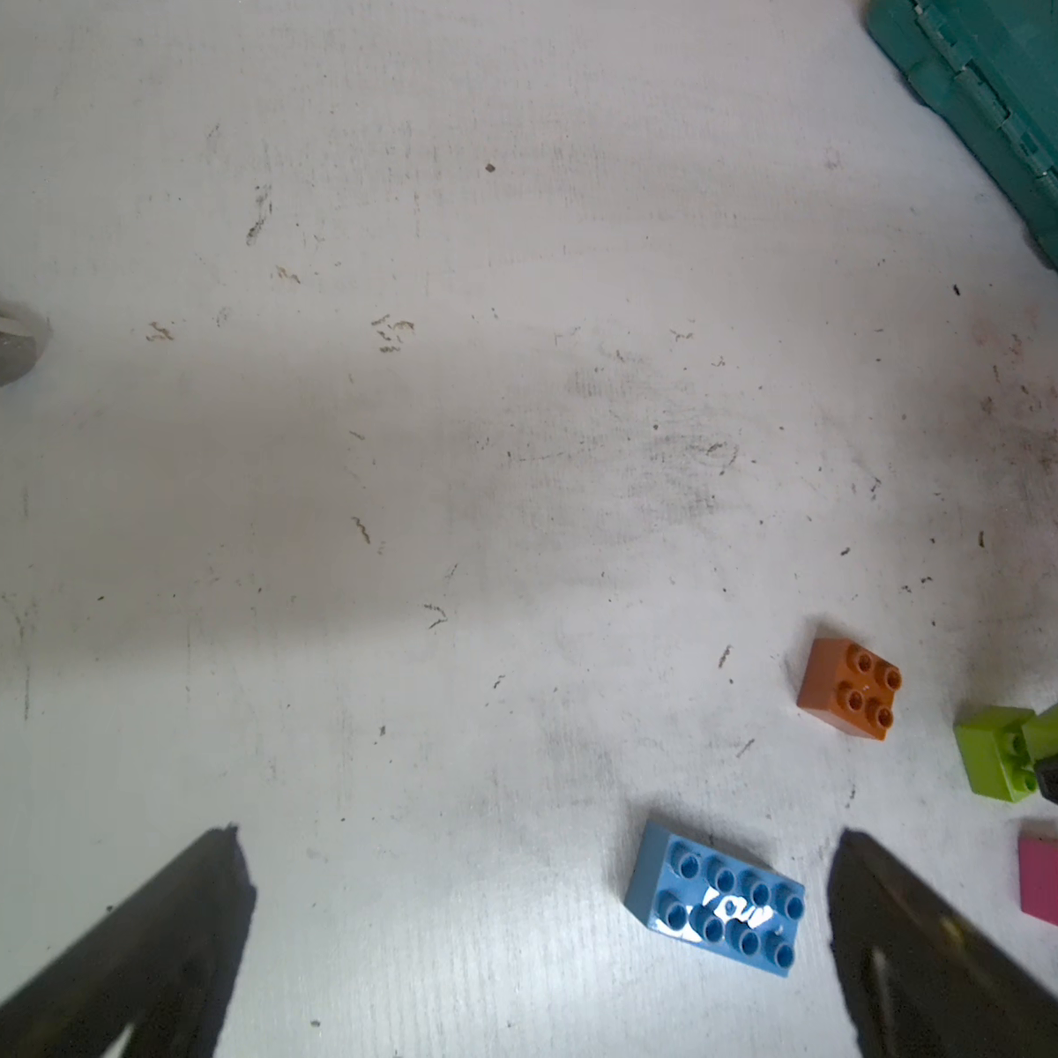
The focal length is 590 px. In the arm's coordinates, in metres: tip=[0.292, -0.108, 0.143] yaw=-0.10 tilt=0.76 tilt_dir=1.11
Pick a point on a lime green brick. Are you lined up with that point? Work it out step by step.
Lime green brick: pixel (990, 736)
Spot straight below the gripper: (423, 758)
Gap right in the picture ≈ 0.259 m
Gap up in the picture ≈ 0.001 m
Picture right, in the arm's axes = (cos(yaw), sin(yaw)) = (cos(-0.10), sin(-0.10)) = (0.995, -0.100)
Picture up, in the arm's axes = (-sin(yaw), cos(yaw)) = (0.100, 0.995)
Move = gap right · picture right + gap up · picture up = 0.259 · (0.995, -0.100) + 0.001 · (0.100, 0.995) = (0.258, -0.025) m
Goal = tip + move = (0.292, -0.108) + (0.258, -0.025) = (0.550, -0.133) m
Distance to move = √(0.258² + (-0.025)²) = 0.259 m
Lined up (within 0.02 m)? 0.259 ≥ 0.02, so no
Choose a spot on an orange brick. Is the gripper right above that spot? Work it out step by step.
Orange brick: pixel (849, 689)
Spot straight below the gripper: (423, 758)
Gap right in the picture ≈ 0.175 m
Gap up in the picture ≈ 0.022 m
Picture right, in the arm's axes = (cos(yaw), sin(yaw)) = (cos(-0.10), sin(-0.10)) = (0.995, -0.100)
Picture up, in the arm's axes = (-sin(yaw), cos(yaw)) = (0.100, 0.995)
Move = gap right · picture right + gap up · picture up = 0.175 · (0.995, -0.100) + 0.022 · (0.100, 0.995) = (0.176, 0.004) m
Goal = tip + move = (0.292, -0.108) + (0.176, 0.004) = (0.468, -0.104) m
Distance to move = √(0.176² + 0.004²) = 0.176 m
Lined up (within 0.02 m)? 0.176 ≥ 0.02, so no
